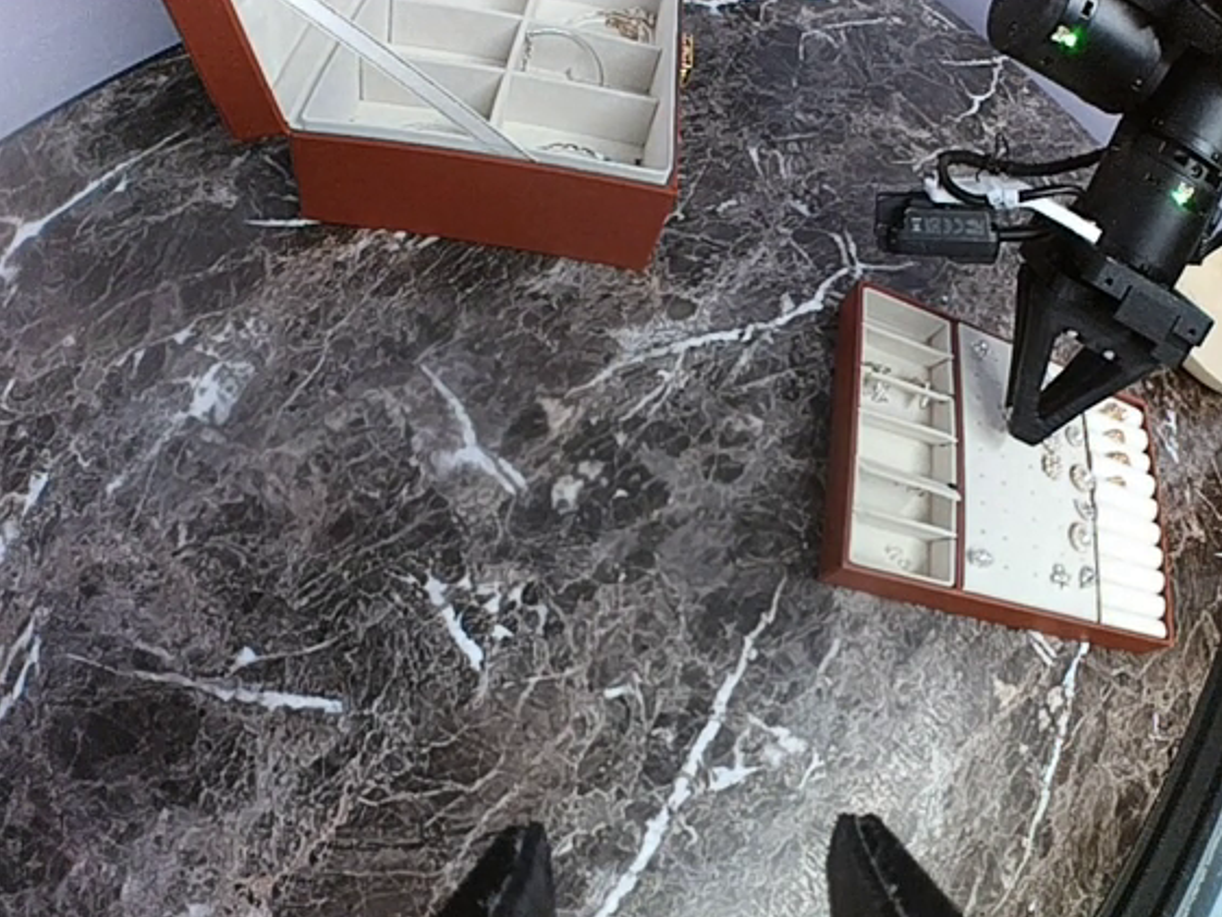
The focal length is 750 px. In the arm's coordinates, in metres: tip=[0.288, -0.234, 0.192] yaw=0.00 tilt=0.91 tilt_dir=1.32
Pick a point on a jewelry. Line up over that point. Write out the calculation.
Jewelry: at (536, 31)
Going straight down, the gripper lands at: (543, 818)
Gap right in the picture ≈ -0.038 m
Gap up in the picture ≈ 0.387 m
Picture right, in the arm's axes = (cos(yaw), sin(yaw)) = (cos(0.00), sin(0.00)) = (1.000, 0.000)
Picture up, in the arm's axes = (-sin(yaw), cos(yaw)) = (0.000, 1.000)
Move = gap right * picture right + gap up * picture up = -0.038 * (1.000, 0.000) + 0.387 * (0.000, 1.000) = (-0.038, 0.387) m
Goal = tip + move = (0.288, -0.234) + (-0.038, 0.387) = (0.250, 0.153) m
Length of the move = sqrt((-0.038)^2 + 0.387^2) = 0.389 m
Lined up to begin with (within 0.02 m)? 0.389 >= 0.02, so no
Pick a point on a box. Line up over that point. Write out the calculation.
Box: at (959, 519)
Going straight down, the gripper lands at: (543, 818)
Gap right in the picture ≈ 0.179 m
Gap up in the picture ≈ 0.123 m
Picture right, in the arm's axes = (cos(yaw), sin(yaw)) = (cos(0.00), sin(0.00)) = (1.000, 0.000)
Picture up, in the arm's axes = (-sin(yaw), cos(yaw)) = (0.000, 1.000)
Move = gap right * picture right + gap up * picture up = 0.179 * (1.000, 0.000) + 0.123 * (0.000, 1.000) = (0.179, 0.123) m
Goal = tip + move = (0.288, -0.234) + (0.179, 0.123) = (0.467, -0.111) m
Length of the move = sqrt(0.179^2 + 0.123^2) = 0.217 m
Lined up to begin with (within 0.02 m)? 0.217 >= 0.02, so no
